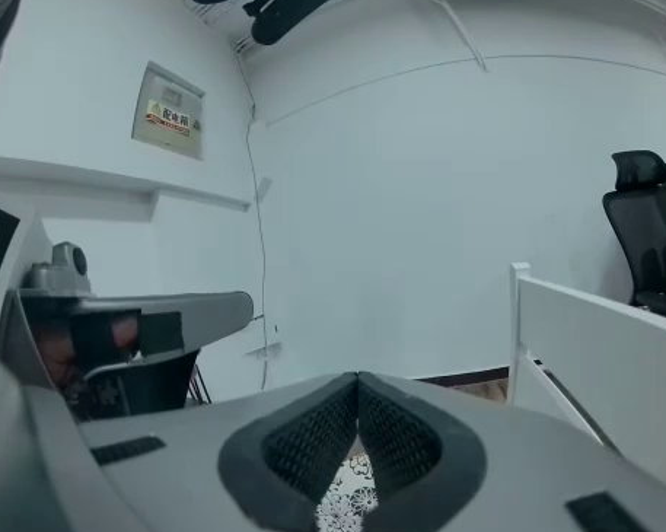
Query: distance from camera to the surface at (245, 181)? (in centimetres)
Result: 138.5
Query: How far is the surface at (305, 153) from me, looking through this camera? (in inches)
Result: 53.2
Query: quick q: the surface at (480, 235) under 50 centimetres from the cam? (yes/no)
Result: no
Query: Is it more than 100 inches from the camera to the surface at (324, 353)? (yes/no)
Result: no
